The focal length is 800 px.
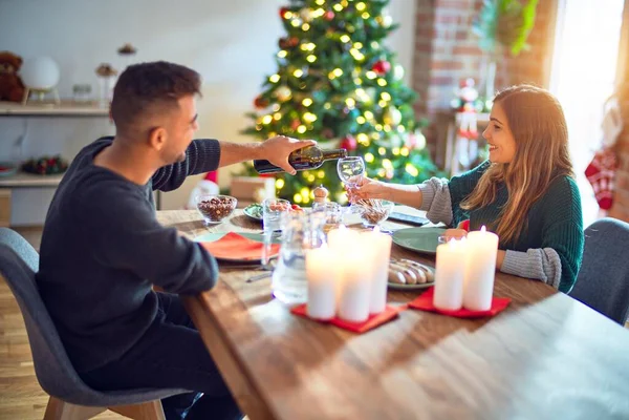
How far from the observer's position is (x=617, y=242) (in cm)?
218

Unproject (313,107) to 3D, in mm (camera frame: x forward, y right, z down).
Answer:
(4316, -3, -552)

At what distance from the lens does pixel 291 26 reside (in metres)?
4.38

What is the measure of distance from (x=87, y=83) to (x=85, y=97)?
0.09m

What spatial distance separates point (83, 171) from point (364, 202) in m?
0.90

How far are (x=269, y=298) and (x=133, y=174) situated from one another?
0.41 m

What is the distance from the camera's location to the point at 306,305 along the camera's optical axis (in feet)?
5.44

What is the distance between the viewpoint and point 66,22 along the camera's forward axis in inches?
186

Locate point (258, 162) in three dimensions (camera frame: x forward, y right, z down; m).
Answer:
(2.47, -0.17, -0.15)

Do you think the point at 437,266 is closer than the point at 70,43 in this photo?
Yes

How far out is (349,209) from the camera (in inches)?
98.8

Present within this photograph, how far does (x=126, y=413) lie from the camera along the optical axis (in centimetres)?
201

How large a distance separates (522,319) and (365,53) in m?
2.94

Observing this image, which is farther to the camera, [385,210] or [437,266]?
[385,210]

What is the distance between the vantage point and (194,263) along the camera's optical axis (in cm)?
169

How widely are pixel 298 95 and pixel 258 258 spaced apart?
254 centimetres

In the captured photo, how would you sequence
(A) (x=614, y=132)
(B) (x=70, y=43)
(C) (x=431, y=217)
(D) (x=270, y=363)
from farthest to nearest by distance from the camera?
(B) (x=70, y=43) → (A) (x=614, y=132) → (C) (x=431, y=217) → (D) (x=270, y=363)

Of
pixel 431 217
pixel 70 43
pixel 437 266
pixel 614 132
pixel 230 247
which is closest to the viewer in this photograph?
pixel 437 266

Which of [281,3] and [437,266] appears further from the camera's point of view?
[281,3]

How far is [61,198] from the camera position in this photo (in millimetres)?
1807

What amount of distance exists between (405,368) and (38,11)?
3953 millimetres

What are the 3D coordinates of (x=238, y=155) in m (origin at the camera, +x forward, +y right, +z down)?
(2.46, -0.23, -0.17)

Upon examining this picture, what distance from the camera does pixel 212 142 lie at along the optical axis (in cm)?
245
